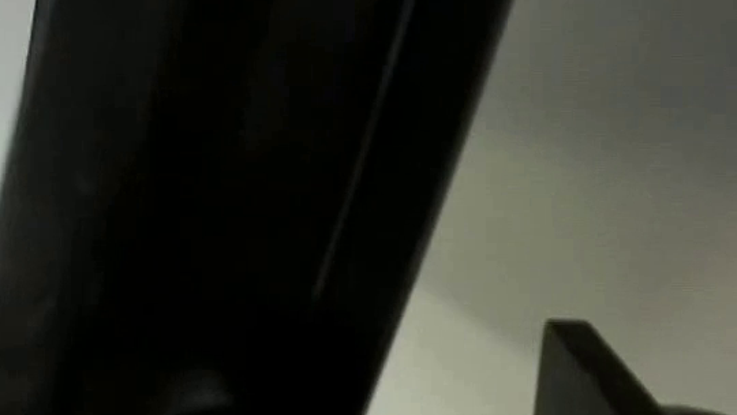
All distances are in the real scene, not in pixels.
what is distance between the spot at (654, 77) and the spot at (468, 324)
around 13.9 centimetres
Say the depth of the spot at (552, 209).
around 47.2 centimetres
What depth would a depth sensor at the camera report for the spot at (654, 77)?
around 44.9 centimetres
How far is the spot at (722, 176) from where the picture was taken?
around 43.6 centimetres
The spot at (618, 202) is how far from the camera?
around 45.7 centimetres
